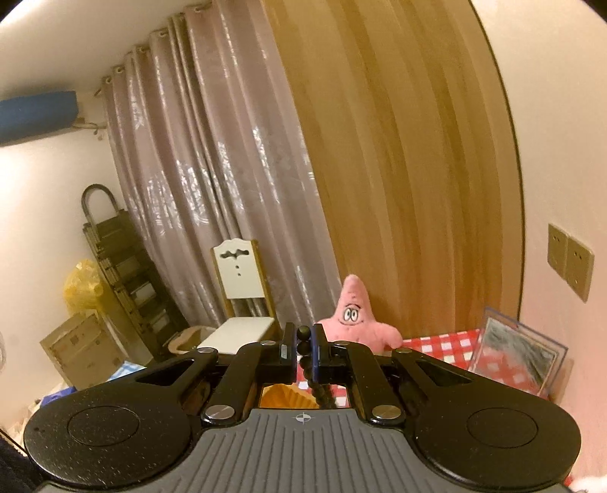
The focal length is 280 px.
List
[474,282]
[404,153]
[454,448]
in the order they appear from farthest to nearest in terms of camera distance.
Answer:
[474,282] → [404,153] → [454,448]

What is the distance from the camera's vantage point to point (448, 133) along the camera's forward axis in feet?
1.723

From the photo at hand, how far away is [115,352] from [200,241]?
38.36 inches

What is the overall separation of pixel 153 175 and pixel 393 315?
190.2 cm

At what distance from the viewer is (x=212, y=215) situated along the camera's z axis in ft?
5.842

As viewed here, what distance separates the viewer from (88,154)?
1.796m

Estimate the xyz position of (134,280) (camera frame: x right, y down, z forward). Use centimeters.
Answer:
(-141.3, 16.0, 208.4)

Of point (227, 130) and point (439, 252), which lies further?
point (227, 130)

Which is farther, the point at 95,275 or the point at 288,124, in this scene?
the point at 95,275

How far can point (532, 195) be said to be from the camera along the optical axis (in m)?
0.466

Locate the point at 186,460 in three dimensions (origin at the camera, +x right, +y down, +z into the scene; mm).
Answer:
(-22, 37, 40)

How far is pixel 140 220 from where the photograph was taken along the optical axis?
6.825ft

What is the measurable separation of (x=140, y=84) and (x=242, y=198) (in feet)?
4.113

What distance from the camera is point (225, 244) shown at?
1.787 m

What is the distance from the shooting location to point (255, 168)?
1591 millimetres

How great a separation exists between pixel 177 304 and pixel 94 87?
224.5 centimetres

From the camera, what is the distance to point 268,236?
1.759 meters

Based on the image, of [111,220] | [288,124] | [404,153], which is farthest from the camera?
[111,220]

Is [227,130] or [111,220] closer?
[227,130]

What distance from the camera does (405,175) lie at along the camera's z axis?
1.958 ft

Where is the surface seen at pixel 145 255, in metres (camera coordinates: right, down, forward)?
(-1.373, -0.052, 2.203)

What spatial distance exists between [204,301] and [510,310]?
78.57 inches

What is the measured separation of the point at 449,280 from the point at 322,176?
41.3 centimetres
